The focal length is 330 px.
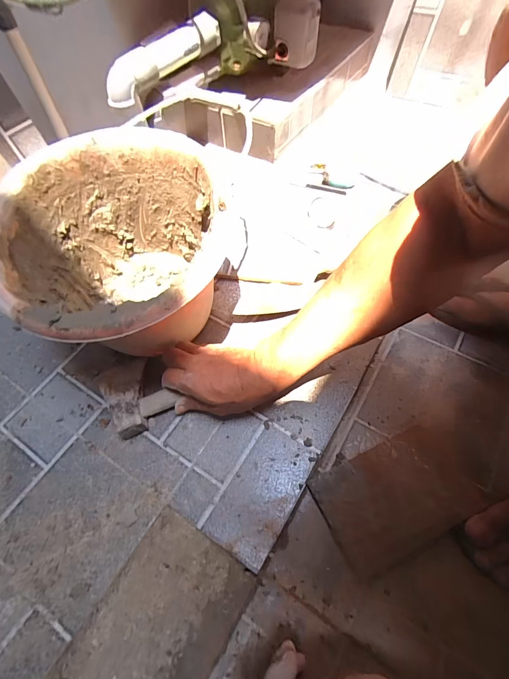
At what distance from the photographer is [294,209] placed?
70.7cm

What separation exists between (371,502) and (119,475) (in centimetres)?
33.1

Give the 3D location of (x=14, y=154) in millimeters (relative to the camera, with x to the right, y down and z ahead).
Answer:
(-418, -320, 565)

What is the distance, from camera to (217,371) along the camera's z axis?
387mm

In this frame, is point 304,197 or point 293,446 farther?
point 304,197

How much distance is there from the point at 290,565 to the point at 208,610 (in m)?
0.12

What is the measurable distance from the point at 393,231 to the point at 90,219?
409mm

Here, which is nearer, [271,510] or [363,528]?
[271,510]

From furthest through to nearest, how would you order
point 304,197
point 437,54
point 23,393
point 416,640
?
1. point 437,54
2. point 304,197
3. point 23,393
4. point 416,640

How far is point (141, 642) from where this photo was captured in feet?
1.06

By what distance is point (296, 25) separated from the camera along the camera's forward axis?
24.84 inches

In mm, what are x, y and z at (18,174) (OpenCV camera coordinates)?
(-279, -194, 383)

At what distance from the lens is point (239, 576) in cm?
35.3

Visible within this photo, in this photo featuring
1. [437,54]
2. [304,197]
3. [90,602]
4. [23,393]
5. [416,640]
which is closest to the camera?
[90,602]

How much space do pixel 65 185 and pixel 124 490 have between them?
40.1cm

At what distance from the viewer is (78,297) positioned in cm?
46.7

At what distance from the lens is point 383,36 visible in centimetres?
89.0

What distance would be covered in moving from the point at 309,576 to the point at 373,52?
121.4 centimetres

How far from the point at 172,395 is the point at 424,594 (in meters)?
0.39

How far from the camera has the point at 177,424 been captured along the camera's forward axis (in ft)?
1.42

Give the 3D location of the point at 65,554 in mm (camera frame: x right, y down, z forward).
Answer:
(-215, 244, 354)

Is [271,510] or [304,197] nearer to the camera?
[271,510]

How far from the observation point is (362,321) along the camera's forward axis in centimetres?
33.0
